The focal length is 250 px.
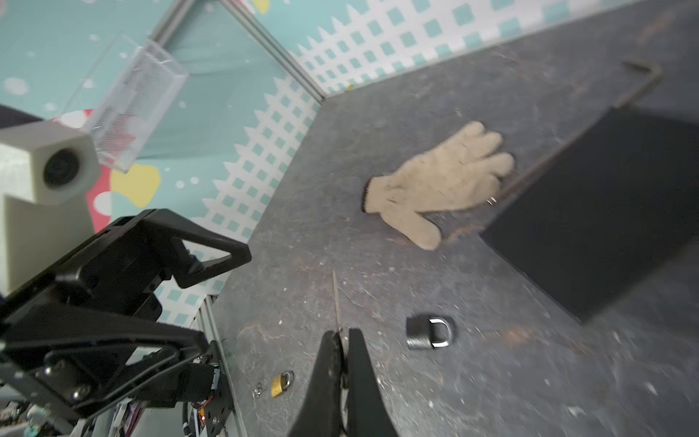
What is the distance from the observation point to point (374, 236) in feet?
1.290

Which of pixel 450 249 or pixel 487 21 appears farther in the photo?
pixel 487 21

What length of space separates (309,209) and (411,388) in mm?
388

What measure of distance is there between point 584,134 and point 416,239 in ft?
0.637

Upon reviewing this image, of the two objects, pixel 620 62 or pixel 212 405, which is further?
pixel 212 405

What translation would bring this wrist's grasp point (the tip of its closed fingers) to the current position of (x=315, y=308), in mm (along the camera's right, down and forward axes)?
(-48, 107, 322)

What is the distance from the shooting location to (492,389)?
217 mm

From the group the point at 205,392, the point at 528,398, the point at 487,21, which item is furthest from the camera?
the point at 205,392

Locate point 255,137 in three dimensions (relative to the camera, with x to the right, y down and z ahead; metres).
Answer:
(-0.284, -0.215, 0.784)

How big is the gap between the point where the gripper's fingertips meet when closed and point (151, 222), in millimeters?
174

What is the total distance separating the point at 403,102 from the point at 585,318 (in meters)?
0.424

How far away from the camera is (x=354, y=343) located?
0.277ft

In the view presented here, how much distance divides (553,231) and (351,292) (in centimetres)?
25.7

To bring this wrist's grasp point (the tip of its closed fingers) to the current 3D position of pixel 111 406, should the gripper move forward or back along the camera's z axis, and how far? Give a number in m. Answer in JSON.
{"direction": "forward", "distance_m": 0.043}

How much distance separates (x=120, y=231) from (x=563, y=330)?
35.0 centimetres

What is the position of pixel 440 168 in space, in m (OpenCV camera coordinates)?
(0.139, -0.055, 0.351)

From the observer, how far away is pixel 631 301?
0.184 m

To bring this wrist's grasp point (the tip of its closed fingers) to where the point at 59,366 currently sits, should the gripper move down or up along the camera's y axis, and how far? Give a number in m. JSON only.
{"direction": "down", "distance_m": 0.023}

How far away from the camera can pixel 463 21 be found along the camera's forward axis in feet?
1.413

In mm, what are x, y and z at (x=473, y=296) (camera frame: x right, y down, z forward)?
(137, 87, 259)

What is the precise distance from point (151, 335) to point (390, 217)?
0.310 m

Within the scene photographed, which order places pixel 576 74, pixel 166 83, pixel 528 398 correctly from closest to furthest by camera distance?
pixel 528 398, pixel 576 74, pixel 166 83

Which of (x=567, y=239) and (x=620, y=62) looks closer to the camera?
(x=567, y=239)

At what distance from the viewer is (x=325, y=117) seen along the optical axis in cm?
74.0

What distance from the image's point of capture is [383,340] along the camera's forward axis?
1.007ft

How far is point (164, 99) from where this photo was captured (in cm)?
53.3

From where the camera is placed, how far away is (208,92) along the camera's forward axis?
2.269ft
